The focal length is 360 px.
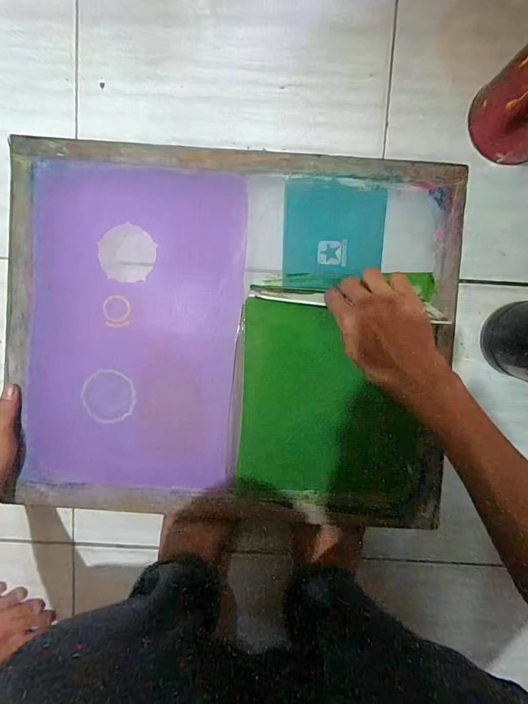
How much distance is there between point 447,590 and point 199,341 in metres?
0.533

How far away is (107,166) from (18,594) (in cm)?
60.1

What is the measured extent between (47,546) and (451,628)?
0.605 meters

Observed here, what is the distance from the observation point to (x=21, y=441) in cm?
45.6

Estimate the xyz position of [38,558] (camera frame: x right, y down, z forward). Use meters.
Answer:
(-0.326, 0.295, 0.545)

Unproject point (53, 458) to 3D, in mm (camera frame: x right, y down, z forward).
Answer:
(-263, 130, 464)

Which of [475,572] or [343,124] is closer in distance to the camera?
[343,124]

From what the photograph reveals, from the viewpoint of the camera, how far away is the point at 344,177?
425 millimetres

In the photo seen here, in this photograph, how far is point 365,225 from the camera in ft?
1.423

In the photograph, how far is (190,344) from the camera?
458 millimetres

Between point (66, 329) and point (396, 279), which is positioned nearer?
point (396, 279)

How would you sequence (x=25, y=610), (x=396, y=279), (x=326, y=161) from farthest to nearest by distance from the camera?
(x=25, y=610) > (x=326, y=161) > (x=396, y=279)

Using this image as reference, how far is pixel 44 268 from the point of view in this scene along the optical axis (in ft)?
1.449

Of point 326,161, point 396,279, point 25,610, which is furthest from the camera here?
point 25,610

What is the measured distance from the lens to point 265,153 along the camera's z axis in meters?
0.426

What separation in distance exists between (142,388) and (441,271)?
0.397 meters

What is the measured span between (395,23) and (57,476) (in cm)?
70.4

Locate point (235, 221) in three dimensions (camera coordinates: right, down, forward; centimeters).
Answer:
(-3.4, -16.2, 43.9)

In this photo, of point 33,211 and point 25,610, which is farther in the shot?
point 25,610

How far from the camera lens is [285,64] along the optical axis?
1.448ft

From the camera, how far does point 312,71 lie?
44.2 cm

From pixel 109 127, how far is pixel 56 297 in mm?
229

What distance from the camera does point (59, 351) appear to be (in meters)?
0.453
